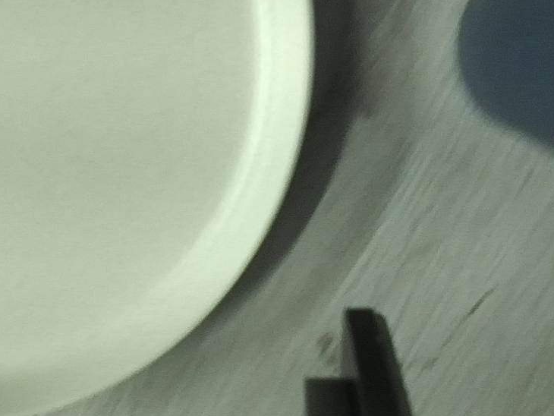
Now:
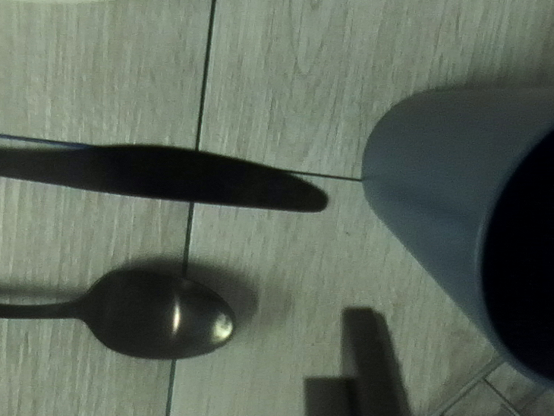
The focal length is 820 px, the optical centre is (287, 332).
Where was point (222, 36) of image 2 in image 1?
out of view
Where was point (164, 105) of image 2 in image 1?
out of view
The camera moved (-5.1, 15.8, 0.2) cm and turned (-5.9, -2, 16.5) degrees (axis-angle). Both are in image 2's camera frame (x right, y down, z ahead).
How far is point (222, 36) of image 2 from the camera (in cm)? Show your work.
Match in image 1: out of view, so can't triangulate
Estimated depth ≈ 32.8 cm
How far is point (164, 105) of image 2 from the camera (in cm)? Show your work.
Match in image 1: out of view, so can't triangulate
Estimated depth ≈ 33.2 cm
